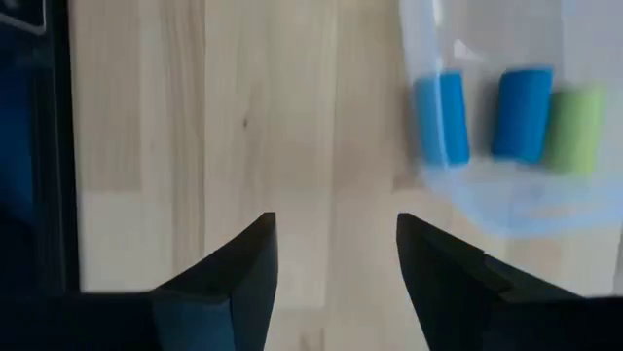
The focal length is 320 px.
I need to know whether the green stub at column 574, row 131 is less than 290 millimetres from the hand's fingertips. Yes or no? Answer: yes
